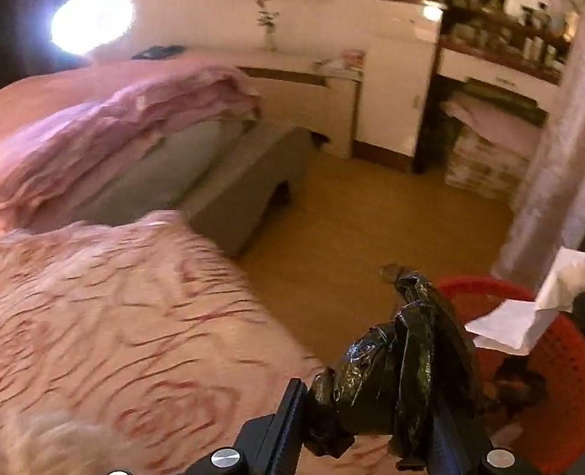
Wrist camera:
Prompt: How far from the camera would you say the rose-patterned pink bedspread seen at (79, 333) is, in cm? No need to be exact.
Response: Approx. 24 cm.

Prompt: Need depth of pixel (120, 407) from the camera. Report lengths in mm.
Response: Approx. 191 mm.

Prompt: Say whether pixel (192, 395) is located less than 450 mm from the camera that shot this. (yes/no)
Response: Yes.

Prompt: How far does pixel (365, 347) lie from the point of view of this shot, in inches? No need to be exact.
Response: Approx. 4 in.

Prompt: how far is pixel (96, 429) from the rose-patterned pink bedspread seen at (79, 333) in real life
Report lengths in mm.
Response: Approx. 109 mm.

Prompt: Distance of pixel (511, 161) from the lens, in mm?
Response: Approx. 1338 mm.

